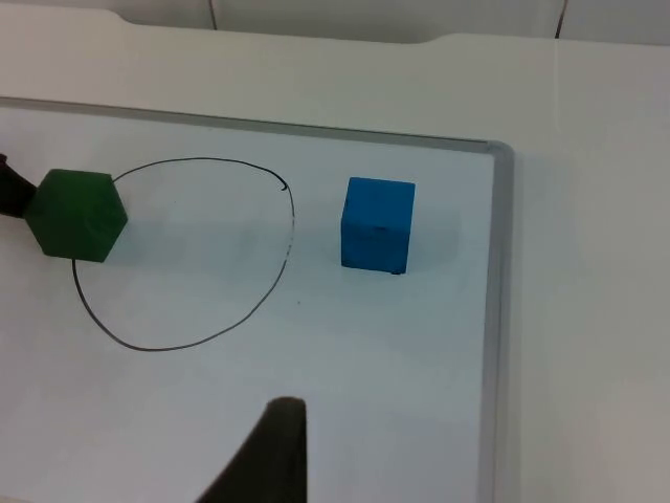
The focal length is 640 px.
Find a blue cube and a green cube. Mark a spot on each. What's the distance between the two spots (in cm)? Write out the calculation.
Blue cube: at (375, 225), depth ≈ 43.8 cm
Green cube: at (75, 215), depth ≈ 45.8 cm
Offset across the image ≈ 21.3 cm
Depth offset = 45.8 − 43.8 = 2.0 cm
Distance = √(offset across the image² + depth offset²) = √(21.3² + 2.0²) = 21.4 cm
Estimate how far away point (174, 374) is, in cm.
42.6
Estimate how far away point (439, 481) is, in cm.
37.0
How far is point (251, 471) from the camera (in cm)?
9.0
